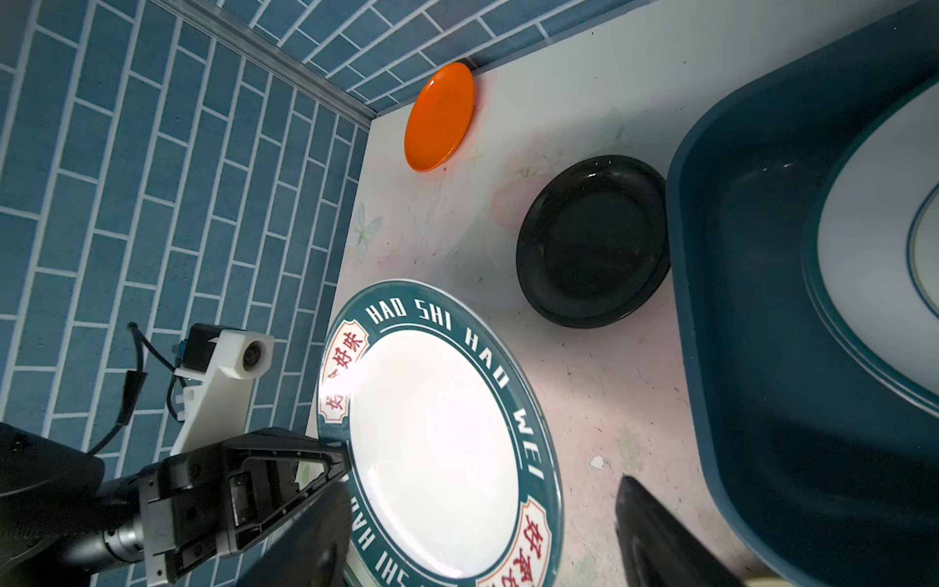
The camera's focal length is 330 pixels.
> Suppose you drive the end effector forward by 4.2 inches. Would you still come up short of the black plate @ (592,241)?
yep
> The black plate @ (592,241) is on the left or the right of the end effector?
right
